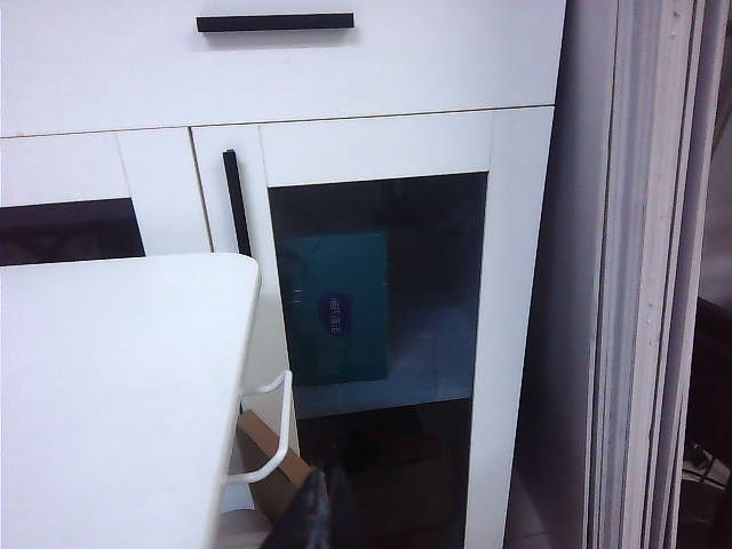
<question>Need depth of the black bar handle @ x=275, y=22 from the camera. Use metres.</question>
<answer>0.498 m</answer>
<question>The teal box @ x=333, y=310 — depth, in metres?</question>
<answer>0.707 m</answer>
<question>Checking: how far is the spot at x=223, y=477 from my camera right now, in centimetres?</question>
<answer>27.8 cm</answer>
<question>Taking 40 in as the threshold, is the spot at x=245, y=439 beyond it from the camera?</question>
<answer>no</answer>
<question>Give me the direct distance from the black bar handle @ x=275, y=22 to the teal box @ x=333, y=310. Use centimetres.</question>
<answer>36.0 cm</answer>
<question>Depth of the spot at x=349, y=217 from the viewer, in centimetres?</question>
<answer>62.8 cm</answer>
